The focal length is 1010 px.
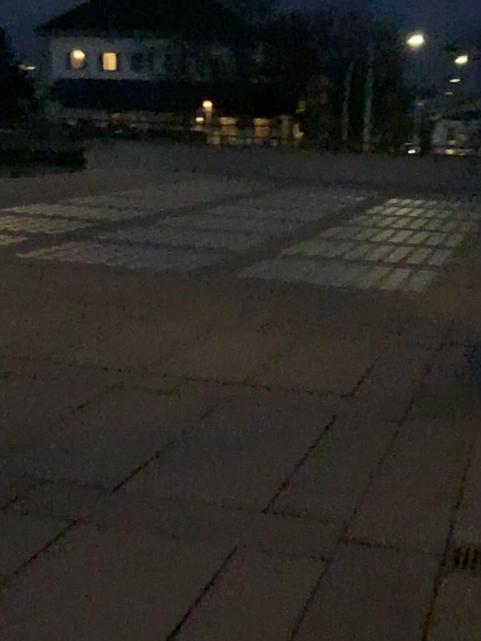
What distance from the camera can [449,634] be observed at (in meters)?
3.48

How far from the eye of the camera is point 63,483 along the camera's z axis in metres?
4.74

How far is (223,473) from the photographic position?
4.93 metres

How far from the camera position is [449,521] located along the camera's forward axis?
14.7 ft

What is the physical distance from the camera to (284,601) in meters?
3.69

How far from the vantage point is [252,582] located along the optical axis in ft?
12.6

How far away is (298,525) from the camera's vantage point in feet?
14.4
